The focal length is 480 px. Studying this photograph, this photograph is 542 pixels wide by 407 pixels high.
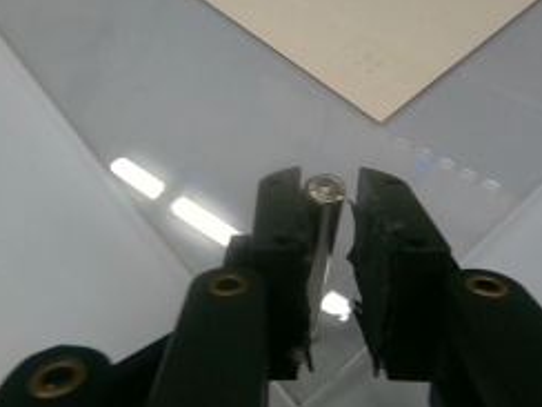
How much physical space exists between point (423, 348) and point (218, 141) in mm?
117

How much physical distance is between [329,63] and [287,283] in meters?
0.144

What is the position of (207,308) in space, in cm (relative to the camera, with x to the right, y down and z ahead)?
(-0.9, 1.4, 6.6)

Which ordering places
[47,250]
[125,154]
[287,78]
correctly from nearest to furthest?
[47,250]
[125,154]
[287,78]

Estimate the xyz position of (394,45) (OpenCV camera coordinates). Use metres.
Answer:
(0.054, -0.069, 0.207)

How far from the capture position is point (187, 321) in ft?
0.209

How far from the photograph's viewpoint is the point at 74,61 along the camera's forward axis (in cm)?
19.9

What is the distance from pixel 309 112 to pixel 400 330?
12.1 centimetres

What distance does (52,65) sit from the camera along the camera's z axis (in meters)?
0.197

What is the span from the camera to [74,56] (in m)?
0.201

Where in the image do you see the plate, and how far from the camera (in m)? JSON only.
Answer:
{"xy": [145, 56], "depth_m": 0.201}

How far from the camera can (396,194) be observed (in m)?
0.092

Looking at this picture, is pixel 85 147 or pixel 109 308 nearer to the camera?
pixel 109 308

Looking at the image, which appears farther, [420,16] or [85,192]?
[420,16]

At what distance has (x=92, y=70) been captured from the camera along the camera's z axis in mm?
196

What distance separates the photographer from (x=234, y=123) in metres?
0.181

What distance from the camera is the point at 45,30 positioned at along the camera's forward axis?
0.691 feet

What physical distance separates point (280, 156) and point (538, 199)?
90 mm

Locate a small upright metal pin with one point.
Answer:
[323,190]
